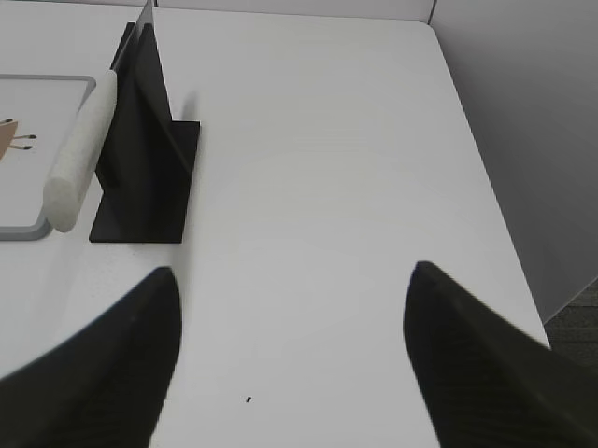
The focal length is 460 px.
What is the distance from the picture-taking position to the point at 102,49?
0.567 m

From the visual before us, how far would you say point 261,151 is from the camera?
477mm

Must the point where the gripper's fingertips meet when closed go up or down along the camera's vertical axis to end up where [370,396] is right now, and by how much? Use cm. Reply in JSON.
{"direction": "down", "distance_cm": 11.2}

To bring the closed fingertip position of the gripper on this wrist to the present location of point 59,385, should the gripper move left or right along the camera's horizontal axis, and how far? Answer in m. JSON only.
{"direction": "left", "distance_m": 0.035}

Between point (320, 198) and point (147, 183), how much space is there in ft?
0.520

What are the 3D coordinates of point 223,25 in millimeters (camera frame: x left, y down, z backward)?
(103, -243, -619)

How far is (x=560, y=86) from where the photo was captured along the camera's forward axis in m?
0.557

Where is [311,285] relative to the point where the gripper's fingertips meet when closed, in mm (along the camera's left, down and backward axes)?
(-10, 41, -264)

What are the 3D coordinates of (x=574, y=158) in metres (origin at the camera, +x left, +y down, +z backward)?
(-0.338, -0.060, -0.572)

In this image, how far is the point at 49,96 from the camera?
1.650 feet

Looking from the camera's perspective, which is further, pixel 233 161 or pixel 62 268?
pixel 233 161

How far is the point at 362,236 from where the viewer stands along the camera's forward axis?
41.9 cm

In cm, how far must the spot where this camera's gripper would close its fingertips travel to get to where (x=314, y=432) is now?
23.5

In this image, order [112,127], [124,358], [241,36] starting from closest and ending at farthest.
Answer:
[124,358]
[112,127]
[241,36]

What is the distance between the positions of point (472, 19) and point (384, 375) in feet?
1.688

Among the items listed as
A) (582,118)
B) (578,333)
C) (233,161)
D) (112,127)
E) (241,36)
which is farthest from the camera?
(578,333)

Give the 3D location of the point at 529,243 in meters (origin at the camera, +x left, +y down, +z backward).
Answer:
(-0.341, 0.054, -0.689)

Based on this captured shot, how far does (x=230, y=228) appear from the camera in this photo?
0.416m

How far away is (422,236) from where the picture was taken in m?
0.424

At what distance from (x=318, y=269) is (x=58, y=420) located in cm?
33.9

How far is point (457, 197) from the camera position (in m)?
0.455

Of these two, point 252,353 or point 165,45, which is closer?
point 252,353

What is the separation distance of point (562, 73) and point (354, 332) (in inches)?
16.39

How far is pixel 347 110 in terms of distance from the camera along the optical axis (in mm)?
527

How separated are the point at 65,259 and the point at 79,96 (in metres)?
0.208

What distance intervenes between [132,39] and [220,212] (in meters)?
0.162

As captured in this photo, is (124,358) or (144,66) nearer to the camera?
(124,358)
